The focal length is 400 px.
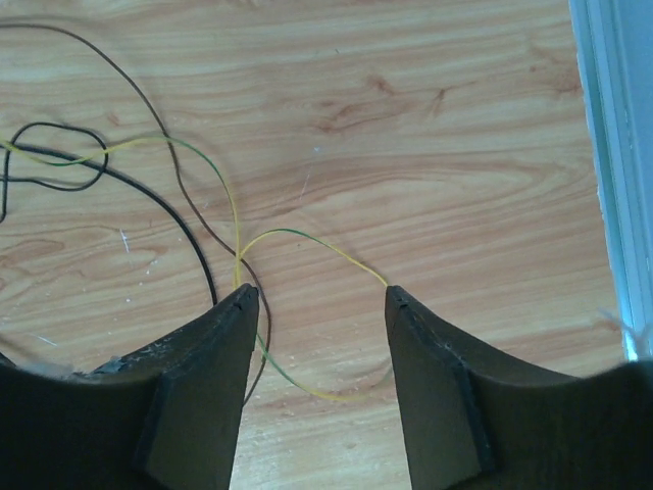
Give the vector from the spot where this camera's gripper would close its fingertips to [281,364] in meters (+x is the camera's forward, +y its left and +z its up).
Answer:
(0.094, 0.020, -0.055)

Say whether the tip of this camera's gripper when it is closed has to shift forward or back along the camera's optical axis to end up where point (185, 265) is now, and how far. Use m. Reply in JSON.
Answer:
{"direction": "forward", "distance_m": 0.085}

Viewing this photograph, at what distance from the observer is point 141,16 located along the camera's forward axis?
0.228 m

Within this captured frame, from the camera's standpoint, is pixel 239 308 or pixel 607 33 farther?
pixel 607 33

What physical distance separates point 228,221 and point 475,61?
0.189 metres

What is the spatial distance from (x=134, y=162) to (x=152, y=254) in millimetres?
54

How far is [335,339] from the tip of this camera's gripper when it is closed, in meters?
0.107

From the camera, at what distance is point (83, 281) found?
22.7cm

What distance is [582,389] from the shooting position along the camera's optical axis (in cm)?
4.1

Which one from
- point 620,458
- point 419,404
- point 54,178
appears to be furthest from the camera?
point 54,178

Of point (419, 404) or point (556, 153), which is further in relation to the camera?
point (556, 153)

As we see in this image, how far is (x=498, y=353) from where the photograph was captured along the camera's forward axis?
84 millimetres

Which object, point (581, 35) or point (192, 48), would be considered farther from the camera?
point (581, 35)

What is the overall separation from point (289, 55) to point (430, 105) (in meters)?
0.093

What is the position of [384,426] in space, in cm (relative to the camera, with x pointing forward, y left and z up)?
(25.2, -3.9, -11.7)

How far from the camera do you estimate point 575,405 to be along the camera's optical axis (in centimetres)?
4.3

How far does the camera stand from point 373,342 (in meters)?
0.250

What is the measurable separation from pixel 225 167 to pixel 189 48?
7.3 centimetres

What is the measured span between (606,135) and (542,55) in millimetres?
71

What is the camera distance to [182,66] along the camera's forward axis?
0.761ft

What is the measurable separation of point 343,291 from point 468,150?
122mm

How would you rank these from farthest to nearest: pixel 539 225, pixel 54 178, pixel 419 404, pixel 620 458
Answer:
1. pixel 539 225
2. pixel 54 178
3. pixel 419 404
4. pixel 620 458

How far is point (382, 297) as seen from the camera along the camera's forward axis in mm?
251

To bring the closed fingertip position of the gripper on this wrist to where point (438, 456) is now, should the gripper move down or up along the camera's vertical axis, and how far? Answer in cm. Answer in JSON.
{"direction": "down", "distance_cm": 2.6}

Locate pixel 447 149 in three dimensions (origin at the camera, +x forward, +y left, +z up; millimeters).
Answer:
(254, -80, 60)

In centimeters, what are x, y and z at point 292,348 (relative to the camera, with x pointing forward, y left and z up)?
(24.3, 1.9, -6.5)

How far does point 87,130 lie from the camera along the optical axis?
0.226m
